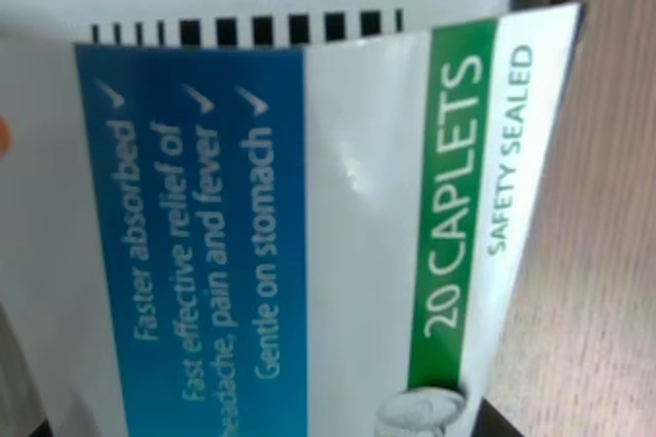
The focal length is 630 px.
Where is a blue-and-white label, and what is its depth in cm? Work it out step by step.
Pixel: (195, 127)
Opposite edges: (106, 276), (304, 271)
Size in the image = √((304 − 106)² + (276 − 271)²) = 198 px
Physical size ≈ 1.6 cm
Depth = focal length × physical size / size in the image = 630 × 1.6 / 198 = 5.1 cm
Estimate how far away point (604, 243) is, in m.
0.142
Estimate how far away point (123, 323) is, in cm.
5.4
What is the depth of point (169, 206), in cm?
5.0
